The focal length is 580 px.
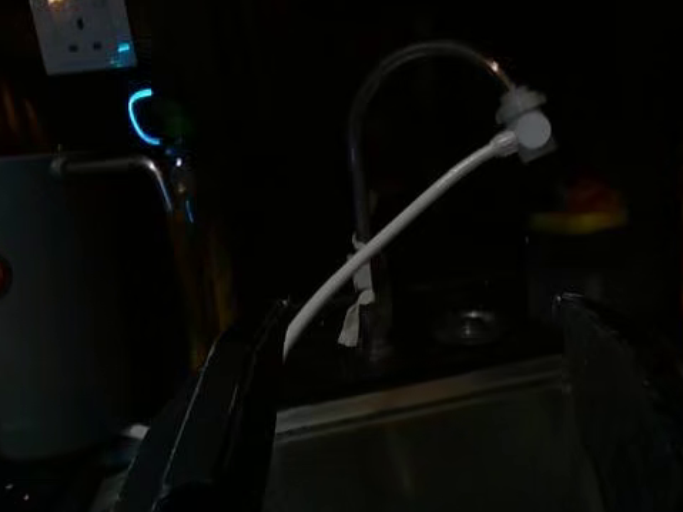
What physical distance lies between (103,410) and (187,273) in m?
0.131

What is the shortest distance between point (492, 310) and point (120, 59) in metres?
0.456

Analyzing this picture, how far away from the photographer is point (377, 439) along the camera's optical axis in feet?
1.723

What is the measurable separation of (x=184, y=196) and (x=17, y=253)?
13.4 cm

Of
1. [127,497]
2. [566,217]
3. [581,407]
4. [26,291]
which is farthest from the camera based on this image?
[566,217]

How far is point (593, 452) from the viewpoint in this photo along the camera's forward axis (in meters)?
0.092

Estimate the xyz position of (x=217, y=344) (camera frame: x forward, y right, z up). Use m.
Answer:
(0.085, -0.018, -0.013)

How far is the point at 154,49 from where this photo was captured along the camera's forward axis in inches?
21.89

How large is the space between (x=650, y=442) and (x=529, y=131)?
41.3cm

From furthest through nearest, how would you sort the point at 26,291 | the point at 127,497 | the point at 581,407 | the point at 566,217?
the point at 566,217, the point at 26,291, the point at 581,407, the point at 127,497

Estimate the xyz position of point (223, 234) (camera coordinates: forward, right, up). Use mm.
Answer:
(534, -105, 20)

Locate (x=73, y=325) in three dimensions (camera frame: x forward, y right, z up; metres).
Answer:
(0.471, -0.209, -0.054)

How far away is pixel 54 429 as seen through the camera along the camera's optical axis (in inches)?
18.90

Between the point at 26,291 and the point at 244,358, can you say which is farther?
the point at 26,291

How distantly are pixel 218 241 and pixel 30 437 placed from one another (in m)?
0.212

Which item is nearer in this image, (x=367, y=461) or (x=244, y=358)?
(x=244, y=358)

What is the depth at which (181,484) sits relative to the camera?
0.066 m

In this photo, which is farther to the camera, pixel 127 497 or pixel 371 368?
pixel 371 368

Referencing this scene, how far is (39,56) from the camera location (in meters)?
0.546

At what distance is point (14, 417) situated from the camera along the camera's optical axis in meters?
0.475

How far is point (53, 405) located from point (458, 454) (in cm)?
34.5

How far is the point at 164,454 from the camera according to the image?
0.228 feet

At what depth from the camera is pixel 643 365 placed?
76mm
